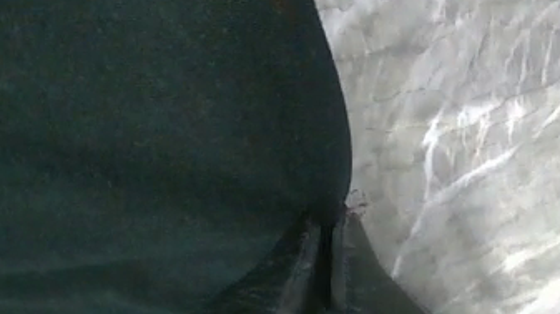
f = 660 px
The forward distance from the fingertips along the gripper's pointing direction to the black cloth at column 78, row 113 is 0.019 meters.
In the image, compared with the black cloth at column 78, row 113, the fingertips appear lower.
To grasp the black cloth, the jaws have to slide left.
